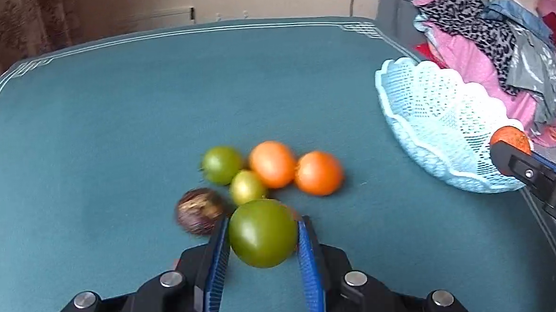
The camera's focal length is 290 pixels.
A horizontal line sweeps down the photo from the top edge. Which of the dark brown fruit @ <199, 212> or the green tomato @ <222, 165> does it touch first?
The green tomato.
A scanner reads this picture one horizontal line at a time, beginning with the top line. Which of the green tomato @ <222, 165> or the dark brown fruit @ <199, 212> does it reach first?
The green tomato.
